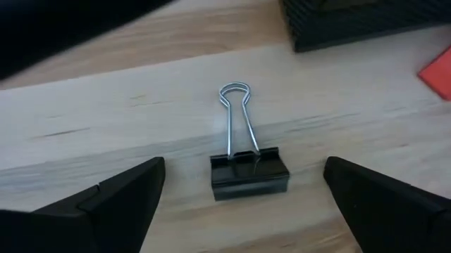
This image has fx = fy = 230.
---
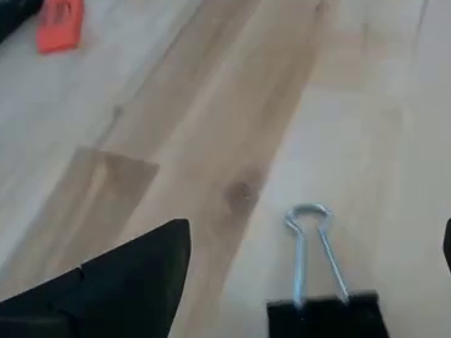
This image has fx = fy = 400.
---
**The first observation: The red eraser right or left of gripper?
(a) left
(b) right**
(b)

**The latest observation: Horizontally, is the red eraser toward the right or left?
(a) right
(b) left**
(b)

